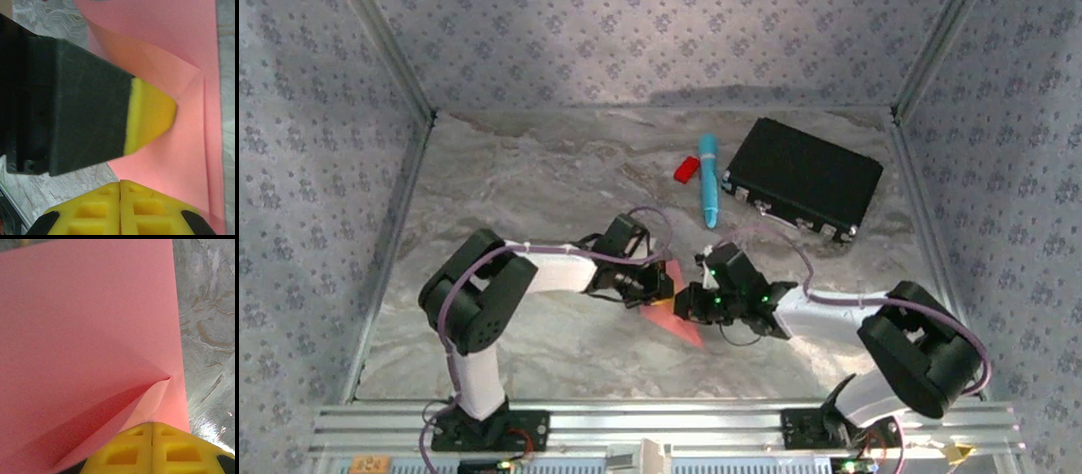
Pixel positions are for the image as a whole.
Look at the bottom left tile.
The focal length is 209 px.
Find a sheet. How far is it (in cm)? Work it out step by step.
Position in the image: (82, 335)
Opposite edges: (62, 239), (83, 459)
Span in pixels = √((83 - 62)² + (459 - 239)²) = 221 px
Real span ≈ 6.1 cm
Distance = focal length × real span / span in pixels = 209 × 6.1 / 221 = 5.8 cm
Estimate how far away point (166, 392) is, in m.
0.093
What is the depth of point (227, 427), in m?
0.171
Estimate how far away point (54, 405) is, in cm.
5.7
